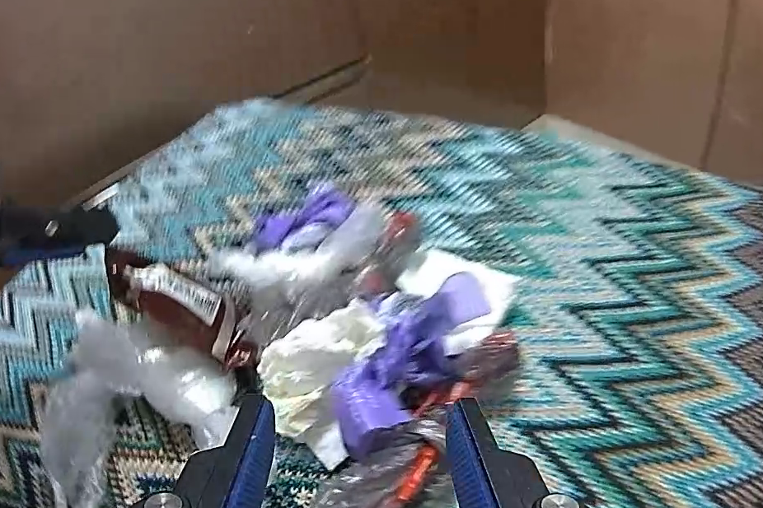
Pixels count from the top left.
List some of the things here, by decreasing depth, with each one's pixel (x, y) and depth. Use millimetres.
1. purple plastic bag: [325, 209]; 327 mm
2. clear plastic bag: [292, 275]; 295 mm
3. crumpled white tissue: [431, 267]; 294 mm
4. clear plastic bag: [272, 314]; 281 mm
5. red plastic wrapper: [203, 317]; 240 mm
6. clear plastic bag: [183, 384]; 230 mm
7. red plastic wrapper: [486, 372]; 225 mm
8. crumpled white tissue: [297, 370]; 224 mm
9. purple plastic bag: [366, 402]; 200 mm

